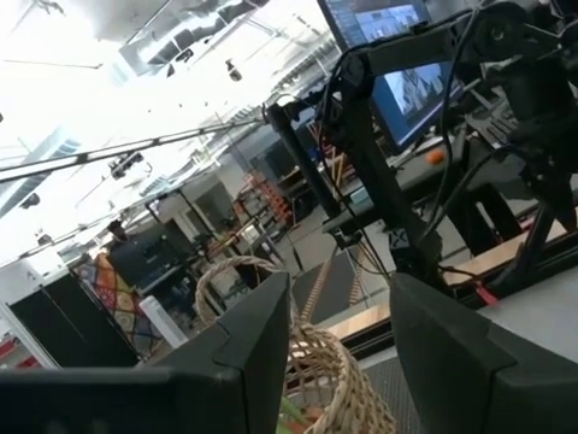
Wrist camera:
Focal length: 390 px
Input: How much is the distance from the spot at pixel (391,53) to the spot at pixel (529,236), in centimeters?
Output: 34.7 centimeters
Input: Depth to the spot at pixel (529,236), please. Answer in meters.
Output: 0.575 meters
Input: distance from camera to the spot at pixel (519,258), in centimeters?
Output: 58.1 centimeters
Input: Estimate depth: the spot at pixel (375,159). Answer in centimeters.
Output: 59.0 centimeters
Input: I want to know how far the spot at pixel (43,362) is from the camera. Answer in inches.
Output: 177.4 inches
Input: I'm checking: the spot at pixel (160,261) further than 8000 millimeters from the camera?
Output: No
